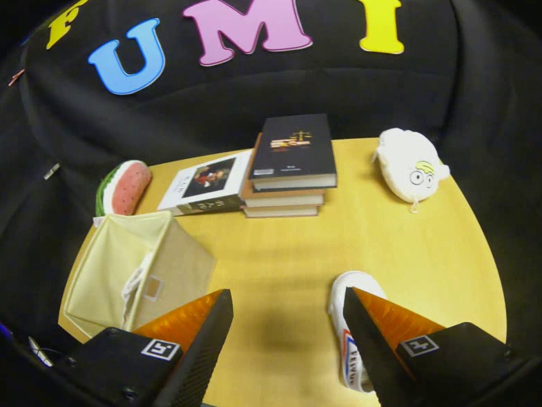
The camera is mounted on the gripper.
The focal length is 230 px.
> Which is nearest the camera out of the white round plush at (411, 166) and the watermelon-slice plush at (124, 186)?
the white round plush
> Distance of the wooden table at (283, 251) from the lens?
42.8cm
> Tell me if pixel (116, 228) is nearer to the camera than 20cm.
no
